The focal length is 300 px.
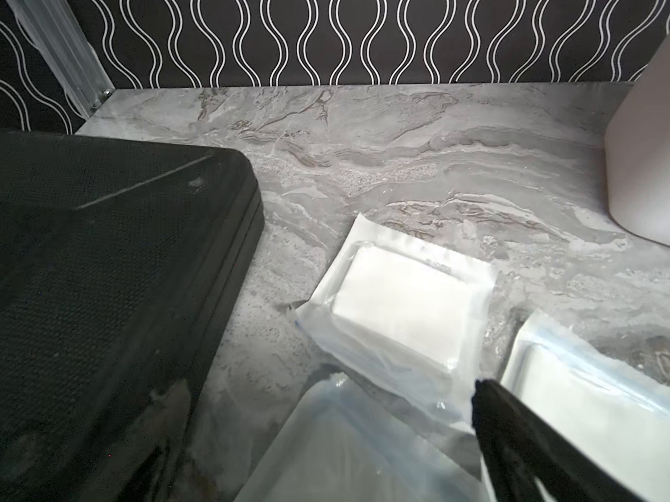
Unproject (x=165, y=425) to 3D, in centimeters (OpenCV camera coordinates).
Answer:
(-4.8, 4.6, 8.8)

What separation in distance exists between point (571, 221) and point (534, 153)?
0.08m

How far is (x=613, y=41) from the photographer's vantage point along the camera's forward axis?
1.187ft

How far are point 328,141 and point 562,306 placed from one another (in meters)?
0.22

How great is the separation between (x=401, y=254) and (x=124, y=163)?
17.9 cm

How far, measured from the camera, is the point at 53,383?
0.343 ft

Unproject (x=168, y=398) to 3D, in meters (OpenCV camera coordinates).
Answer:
(-0.048, 0.040, 0.090)

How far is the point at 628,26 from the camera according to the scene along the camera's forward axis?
350mm

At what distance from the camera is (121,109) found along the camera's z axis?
336 mm

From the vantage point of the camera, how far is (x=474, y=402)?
0.332 ft

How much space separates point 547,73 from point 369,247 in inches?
15.22

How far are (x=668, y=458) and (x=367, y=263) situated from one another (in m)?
0.16

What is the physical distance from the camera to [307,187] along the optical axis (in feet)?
0.82

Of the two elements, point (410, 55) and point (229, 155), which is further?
point (410, 55)

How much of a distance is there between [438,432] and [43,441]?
0.15 metres

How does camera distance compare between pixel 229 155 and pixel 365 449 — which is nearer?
pixel 365 449

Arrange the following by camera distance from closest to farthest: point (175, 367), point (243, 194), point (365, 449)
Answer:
point (175, 367), point (365, 449), point (243, 194)

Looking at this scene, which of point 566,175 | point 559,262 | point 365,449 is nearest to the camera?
point 365,449

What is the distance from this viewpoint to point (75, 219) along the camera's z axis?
0.15 m

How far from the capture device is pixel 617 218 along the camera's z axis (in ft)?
0.73

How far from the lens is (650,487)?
0.14 m

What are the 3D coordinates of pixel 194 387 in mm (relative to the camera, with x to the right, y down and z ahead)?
(-63, 56, 137)

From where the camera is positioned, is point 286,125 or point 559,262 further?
point 286,125
